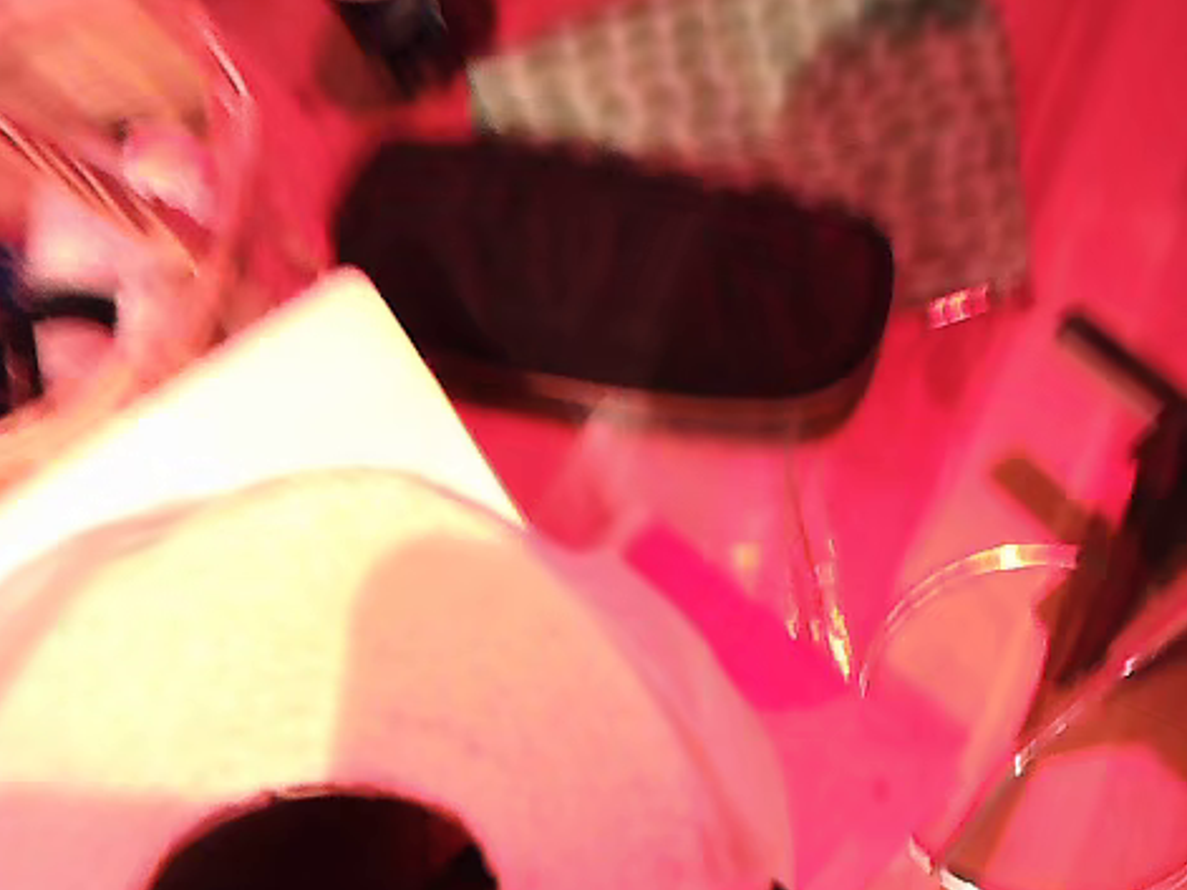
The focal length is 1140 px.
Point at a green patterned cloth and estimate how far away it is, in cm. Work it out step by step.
Pixel: (858, 89)
Edges: (553, 139), (1016, 139)
Span in pixels = 1016 − 553 = 463 px
Real span ≈ 19.2 cm
Depth = focal length × real span ÷ span in pixels = 1140 × 19.2 ÷ 463 = 47.3 cm
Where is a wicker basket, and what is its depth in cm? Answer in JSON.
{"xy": [79, 61], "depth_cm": 49.5}
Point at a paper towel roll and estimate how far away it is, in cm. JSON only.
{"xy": [316, 631], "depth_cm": 10.4}
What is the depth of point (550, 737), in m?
0.102
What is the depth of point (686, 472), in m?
0.486
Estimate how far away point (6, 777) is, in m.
0.103
